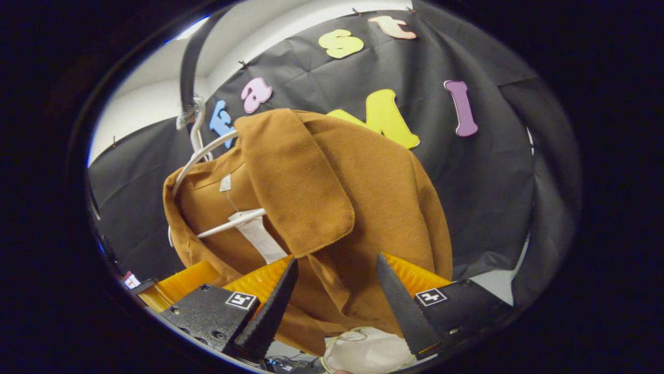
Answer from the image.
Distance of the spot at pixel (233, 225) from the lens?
153 mm
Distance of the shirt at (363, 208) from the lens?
136 mm
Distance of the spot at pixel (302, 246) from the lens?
119 mm
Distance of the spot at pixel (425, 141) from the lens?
569 mm
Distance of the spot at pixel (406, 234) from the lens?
132 mm
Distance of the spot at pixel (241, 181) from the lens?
147 mm
